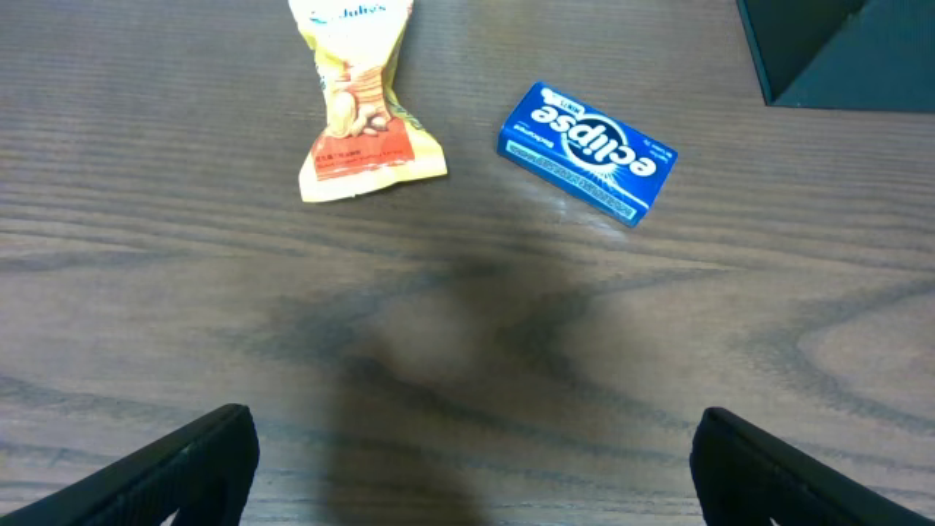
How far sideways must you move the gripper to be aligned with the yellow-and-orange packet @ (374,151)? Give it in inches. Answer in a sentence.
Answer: The left/right gap between the gripper fingers and the yellow-and-orange packet @ (374,151) measures 1.7 in left.
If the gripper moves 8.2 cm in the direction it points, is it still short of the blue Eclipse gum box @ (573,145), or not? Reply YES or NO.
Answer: YES
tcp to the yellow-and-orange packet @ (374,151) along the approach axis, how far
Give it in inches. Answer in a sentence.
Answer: The gripper's remaining advance to be level with the yellow-and-orange packet @ (374,151) is 5.5 in.
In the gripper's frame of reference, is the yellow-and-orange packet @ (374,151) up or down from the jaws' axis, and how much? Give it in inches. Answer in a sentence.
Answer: For the arm to point straight at the yellow-and-orange packet @ (374,151), its up/down shift in the gripper frame is 1.0 in up.
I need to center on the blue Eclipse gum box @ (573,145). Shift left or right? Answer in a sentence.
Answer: The side of the gripper that the blue Eclipse gum box @ (573,145) is on is the right.
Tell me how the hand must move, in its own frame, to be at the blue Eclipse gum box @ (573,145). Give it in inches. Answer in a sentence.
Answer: In the end effector's frame, the offset from the fingertips to the blue Eclipse gum box @ (573,145) is 1.8 in right, 1.0 in up and 5.8 in forward.
